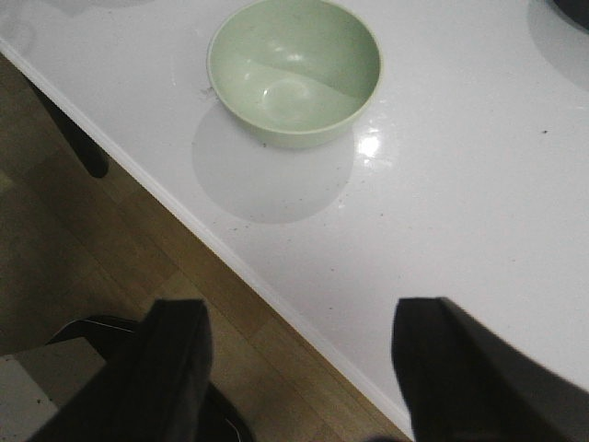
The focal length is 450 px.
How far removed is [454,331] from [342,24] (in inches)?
12.86

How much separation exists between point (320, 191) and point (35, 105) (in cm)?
122.4

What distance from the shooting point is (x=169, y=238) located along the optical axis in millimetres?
1151

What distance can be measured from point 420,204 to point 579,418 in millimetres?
304

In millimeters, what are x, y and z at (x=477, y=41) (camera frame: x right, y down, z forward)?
(178, -161, 438)

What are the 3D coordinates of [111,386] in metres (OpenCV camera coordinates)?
(-0.032, 0.031, 0.081)

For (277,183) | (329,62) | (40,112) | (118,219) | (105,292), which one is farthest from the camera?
(40,112)

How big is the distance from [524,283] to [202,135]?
278 millimetres

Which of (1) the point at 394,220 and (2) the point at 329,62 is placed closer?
(1) the point at 394,220

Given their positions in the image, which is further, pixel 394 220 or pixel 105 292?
pixel 105 292

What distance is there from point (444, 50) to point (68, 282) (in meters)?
1.007

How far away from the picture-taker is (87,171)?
1.216 metres

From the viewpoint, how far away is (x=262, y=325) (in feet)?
3.529

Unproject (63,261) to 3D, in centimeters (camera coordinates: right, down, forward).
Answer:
(-55.7, 12.4, 111.9)

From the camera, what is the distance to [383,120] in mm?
397

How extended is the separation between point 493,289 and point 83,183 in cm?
112.0

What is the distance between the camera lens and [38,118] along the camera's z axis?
50.30 inches

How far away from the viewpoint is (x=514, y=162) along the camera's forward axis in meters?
0.384

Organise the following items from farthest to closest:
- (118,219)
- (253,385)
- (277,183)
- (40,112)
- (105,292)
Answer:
(40,112) → (118,219) → (105,292) → (253,385) → (277,183)

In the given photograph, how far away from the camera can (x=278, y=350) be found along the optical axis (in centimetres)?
105.5

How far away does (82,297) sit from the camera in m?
1.085

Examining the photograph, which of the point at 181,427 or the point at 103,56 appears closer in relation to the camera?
the point at 181,427

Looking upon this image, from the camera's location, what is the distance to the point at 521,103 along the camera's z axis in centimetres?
41.0
